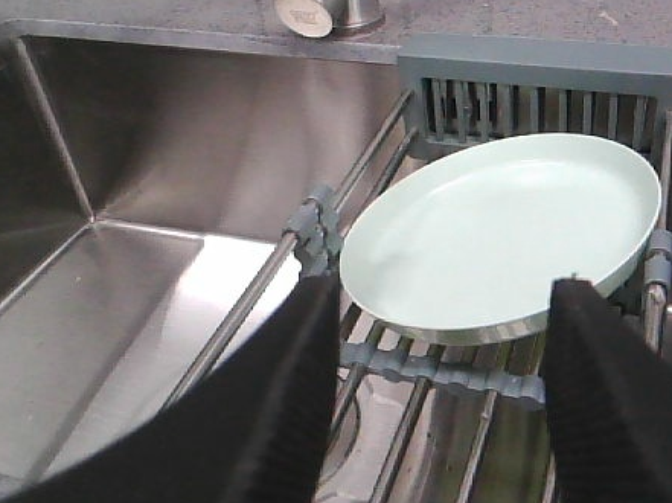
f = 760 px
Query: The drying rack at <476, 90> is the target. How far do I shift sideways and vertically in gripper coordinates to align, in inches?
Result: right by 1.0; down by 3.5
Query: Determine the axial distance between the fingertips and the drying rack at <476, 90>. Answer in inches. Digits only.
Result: 16.0
